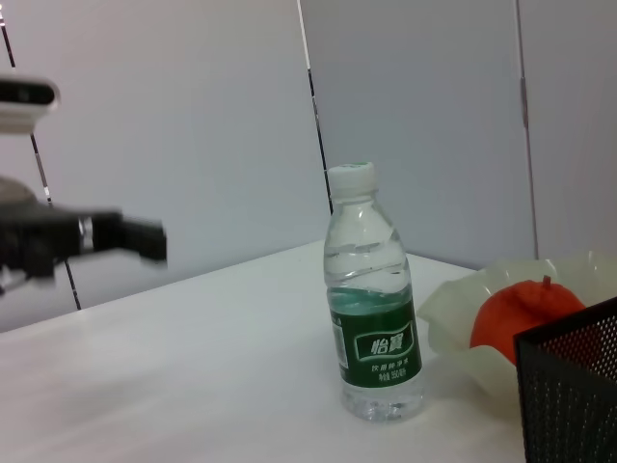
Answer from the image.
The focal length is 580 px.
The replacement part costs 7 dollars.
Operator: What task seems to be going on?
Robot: Unclear, possibly reaching for the bottle
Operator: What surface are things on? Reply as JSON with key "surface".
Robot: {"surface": "white tabletop"}
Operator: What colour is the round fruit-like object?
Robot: Red
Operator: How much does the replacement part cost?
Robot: 7 dollars
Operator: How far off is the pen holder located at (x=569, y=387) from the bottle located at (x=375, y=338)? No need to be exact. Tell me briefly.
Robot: That's roughly 165 millimetres.
